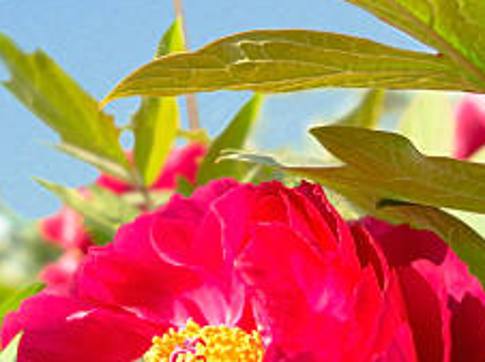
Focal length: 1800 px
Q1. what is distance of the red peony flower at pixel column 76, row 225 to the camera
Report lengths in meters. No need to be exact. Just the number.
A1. 1.15

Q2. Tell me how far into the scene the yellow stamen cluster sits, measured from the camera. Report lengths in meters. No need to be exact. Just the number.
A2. 0.45

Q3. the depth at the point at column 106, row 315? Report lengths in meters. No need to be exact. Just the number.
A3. 0.46

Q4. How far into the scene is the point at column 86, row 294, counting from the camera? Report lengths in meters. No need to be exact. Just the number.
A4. 0.47

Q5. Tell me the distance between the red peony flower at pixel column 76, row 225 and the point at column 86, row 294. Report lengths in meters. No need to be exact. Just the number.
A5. 0.68

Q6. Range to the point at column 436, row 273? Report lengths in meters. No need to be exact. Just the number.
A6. 0.42

